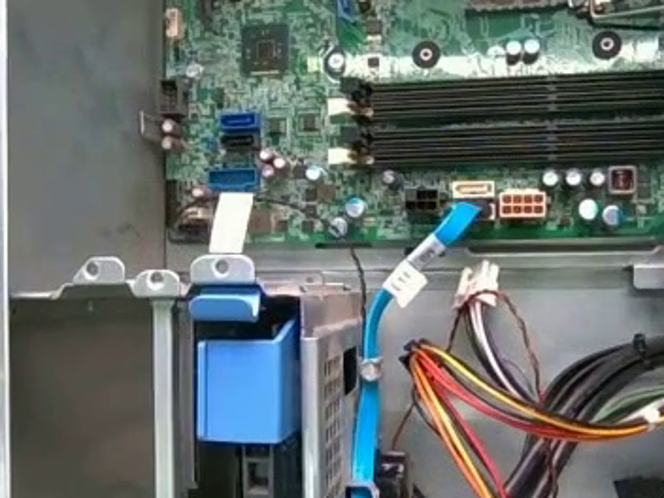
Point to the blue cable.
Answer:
(372,442)

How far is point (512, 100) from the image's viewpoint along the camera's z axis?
0.315 metres

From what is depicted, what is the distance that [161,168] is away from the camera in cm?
35.2

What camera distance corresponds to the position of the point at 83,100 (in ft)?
0.942

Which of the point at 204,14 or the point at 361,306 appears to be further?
the point at 204,14

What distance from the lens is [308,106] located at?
33.6 cm

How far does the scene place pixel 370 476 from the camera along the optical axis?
0.258 metres

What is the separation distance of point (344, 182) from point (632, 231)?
4.87 inches

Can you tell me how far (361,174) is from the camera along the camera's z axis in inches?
12.93

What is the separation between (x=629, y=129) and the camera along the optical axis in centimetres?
30.5

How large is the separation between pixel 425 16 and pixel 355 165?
0.235 ft

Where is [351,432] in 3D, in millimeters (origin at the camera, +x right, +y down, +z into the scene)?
(7, 64, 258)

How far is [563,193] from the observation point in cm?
31.3

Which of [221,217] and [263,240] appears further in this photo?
[263,240]

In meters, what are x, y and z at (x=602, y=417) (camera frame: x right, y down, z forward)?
(0.111, 0.069, 0.302)

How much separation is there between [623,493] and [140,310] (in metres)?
0.225

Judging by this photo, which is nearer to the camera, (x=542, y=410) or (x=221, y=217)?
(x=542, y=410)

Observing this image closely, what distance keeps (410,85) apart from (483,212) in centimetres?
6.3
